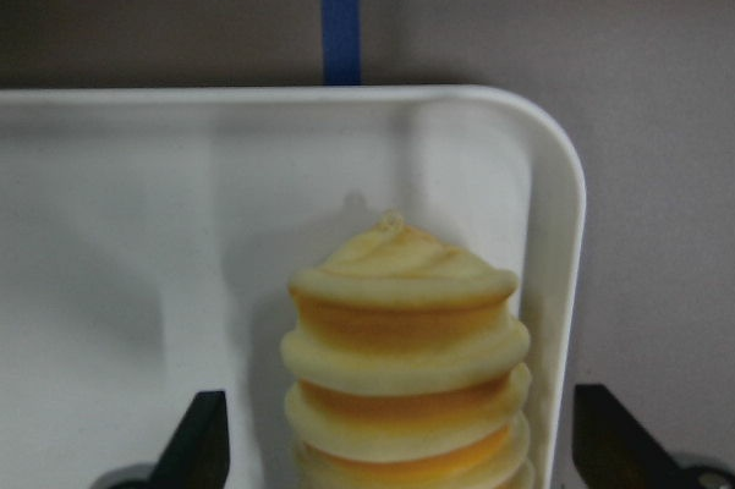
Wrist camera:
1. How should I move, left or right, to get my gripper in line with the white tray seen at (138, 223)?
Left
